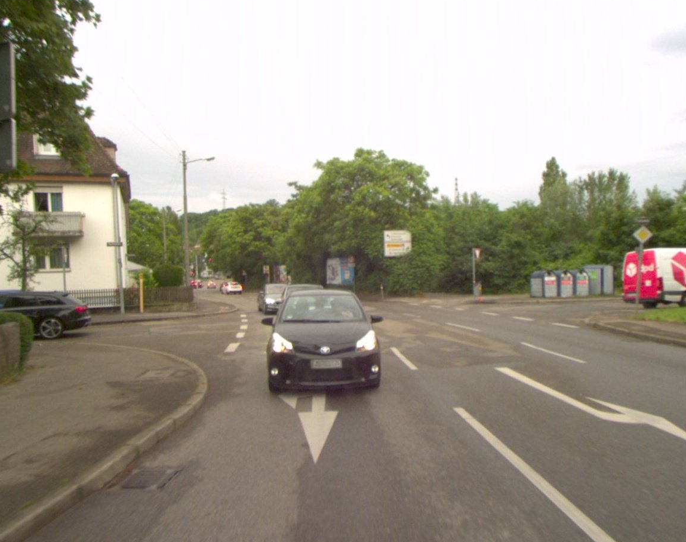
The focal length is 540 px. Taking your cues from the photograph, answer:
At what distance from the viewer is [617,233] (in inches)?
1512

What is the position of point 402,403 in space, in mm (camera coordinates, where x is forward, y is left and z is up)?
(7641, -846, -1882)

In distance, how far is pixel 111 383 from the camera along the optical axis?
900 cm

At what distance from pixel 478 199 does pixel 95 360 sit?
1929 inches

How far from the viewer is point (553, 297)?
3313 centimetres

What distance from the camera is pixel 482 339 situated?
14.9 m

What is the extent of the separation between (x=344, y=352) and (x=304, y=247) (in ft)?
124

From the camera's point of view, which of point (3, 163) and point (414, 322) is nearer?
point (3, 163)

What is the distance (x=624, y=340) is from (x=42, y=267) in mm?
25847

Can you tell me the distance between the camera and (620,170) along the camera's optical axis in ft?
142

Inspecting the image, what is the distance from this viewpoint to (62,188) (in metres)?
27.0

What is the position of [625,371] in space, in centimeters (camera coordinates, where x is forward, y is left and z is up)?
(995, -519, -185)

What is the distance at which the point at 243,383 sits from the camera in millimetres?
9434

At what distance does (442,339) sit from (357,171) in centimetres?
2697

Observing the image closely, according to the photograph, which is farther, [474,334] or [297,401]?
[474,334]

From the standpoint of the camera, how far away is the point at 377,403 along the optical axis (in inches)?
303

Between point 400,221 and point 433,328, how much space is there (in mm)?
21925

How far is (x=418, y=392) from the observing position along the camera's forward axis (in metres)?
8.25

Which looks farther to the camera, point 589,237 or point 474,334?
point 589,237

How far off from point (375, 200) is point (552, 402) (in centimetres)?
3769

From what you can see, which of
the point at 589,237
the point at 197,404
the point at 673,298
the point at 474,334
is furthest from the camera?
the point at 589,237

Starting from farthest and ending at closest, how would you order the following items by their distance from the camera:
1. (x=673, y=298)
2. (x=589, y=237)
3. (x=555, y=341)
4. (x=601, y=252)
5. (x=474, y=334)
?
(x=589, y=237) > (x=601, y=252) > (x=673, y=298) > (x=474, y=334) > (x=555, y=341)

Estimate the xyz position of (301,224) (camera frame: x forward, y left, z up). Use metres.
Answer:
(43.49, 3.33, 3.63)
